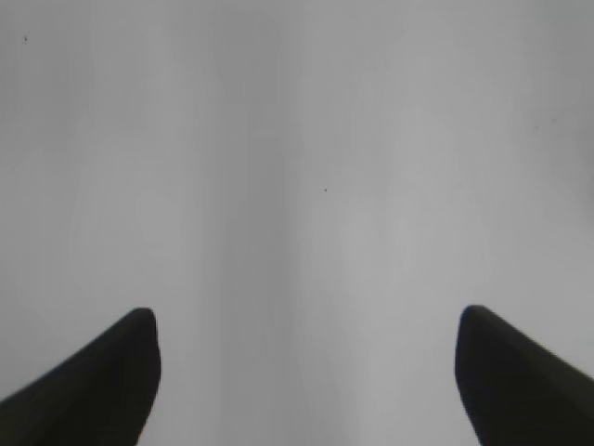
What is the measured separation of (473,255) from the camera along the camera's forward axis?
0.309m

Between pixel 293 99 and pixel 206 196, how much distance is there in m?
0.090

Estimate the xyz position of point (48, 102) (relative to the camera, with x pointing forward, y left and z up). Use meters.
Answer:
(0.318, 0.171, 0.073)

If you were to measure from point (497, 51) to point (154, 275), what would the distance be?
0.275 meters

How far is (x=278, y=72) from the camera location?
301 mm

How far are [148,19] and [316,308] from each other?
0.226m

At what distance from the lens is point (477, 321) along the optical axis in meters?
0.107

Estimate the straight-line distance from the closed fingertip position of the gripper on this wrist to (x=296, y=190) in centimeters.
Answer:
19.9

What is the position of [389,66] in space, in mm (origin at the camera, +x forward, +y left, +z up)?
(294, -59, 90)

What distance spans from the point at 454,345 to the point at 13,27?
1.225ft

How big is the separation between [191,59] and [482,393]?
0.268 m

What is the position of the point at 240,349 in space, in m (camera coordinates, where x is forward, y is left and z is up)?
(0.338, 0.041, -0.105)

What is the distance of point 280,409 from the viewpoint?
34.4 centimetres

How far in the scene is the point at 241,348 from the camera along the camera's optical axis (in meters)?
0.338

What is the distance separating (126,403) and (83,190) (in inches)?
10.22

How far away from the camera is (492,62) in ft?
0.942

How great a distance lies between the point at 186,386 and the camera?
348 mm

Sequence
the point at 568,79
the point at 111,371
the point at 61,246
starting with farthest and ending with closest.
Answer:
1. the point at 61,246
2. the point at 568,79
3. the point at 111,371

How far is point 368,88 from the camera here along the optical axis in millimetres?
297

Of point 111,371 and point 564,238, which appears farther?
point 564,238

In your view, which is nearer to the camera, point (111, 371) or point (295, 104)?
point (111, 371)

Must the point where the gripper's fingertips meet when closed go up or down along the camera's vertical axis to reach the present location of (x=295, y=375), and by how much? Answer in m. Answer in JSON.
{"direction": "down", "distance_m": 0.088}

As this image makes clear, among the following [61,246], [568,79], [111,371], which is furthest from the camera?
[61,246]

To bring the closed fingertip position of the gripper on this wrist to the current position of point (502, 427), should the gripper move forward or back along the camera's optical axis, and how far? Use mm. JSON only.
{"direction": "back", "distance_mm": 23}

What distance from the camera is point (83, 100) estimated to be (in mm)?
316

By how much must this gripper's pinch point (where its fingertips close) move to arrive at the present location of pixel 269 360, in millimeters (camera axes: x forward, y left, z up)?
(218, 23, -77)
